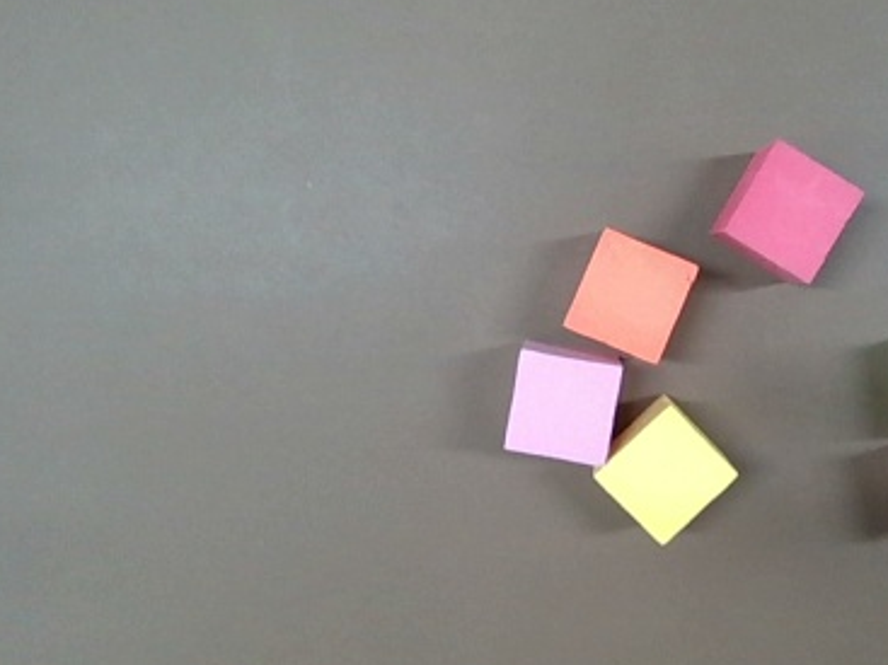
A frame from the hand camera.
<question>How wide is the pink block at [785, 216], so I know how far to open the claw? [millimetres]</question>
<answer>Around 62 millimetres across.</answer>
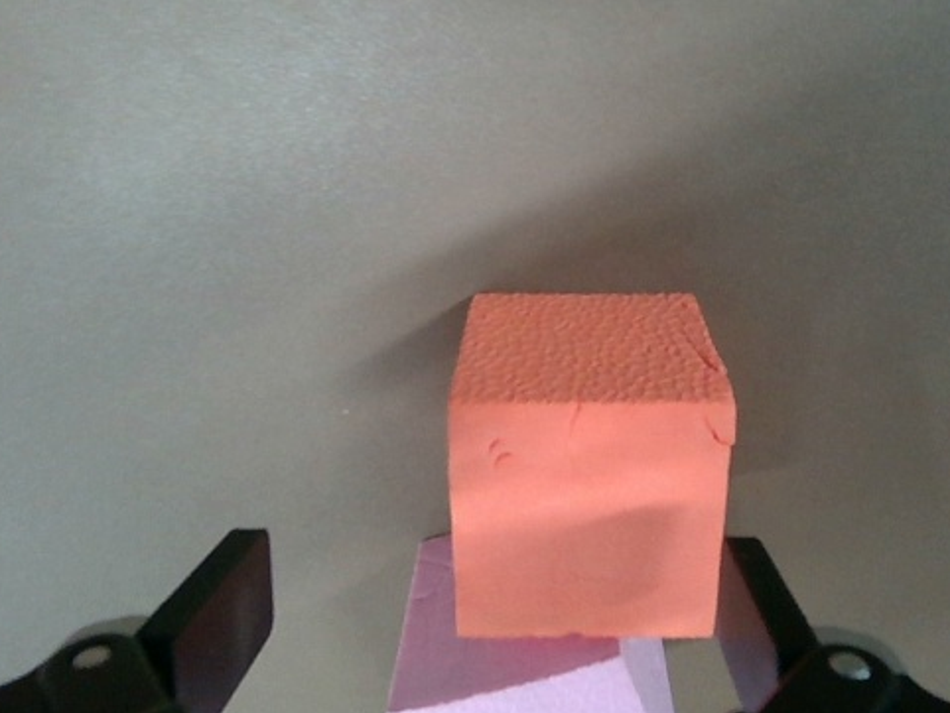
<question>How wide is the orange block at [592, 402], so I know how far to open the claw? [millimetres]</question>
<answer>Around 58 millimetres across.</answer>
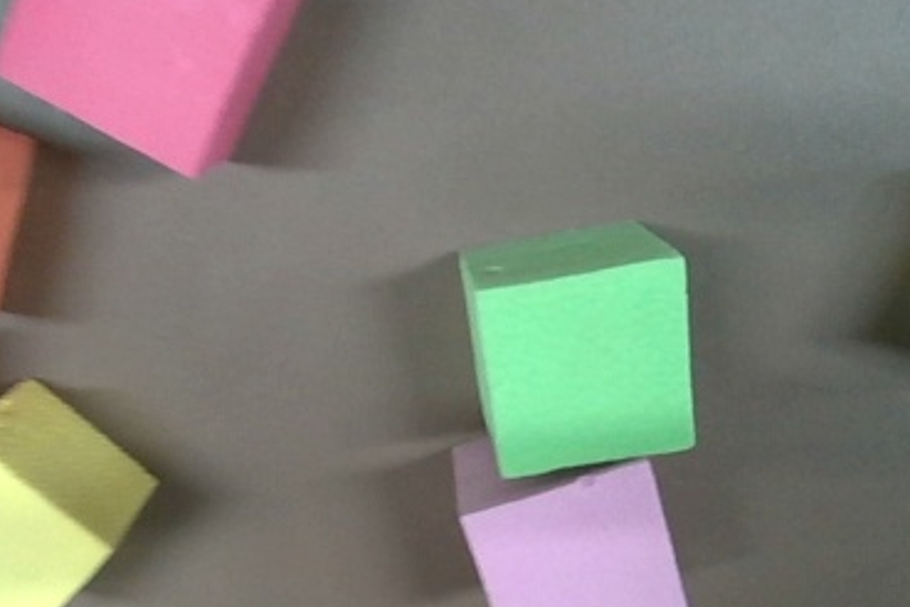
<question>How wide is the green block at [580, 309], so I know how far to open the claw? [millimetres]</question>
<answer>Around 62 millimetres across.</answer>
